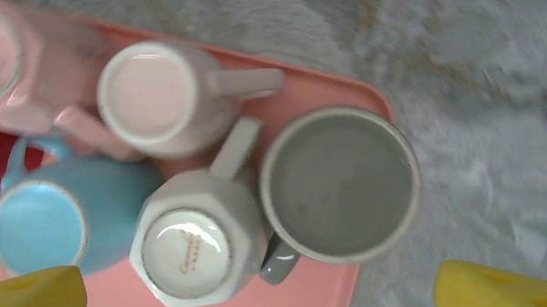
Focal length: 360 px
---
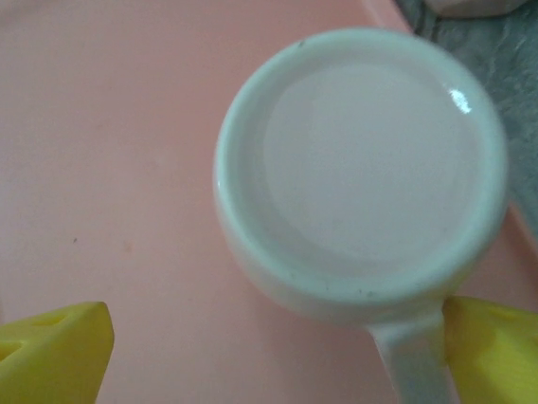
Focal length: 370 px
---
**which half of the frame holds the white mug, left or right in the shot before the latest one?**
Left.

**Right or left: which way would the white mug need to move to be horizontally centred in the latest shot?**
Left.

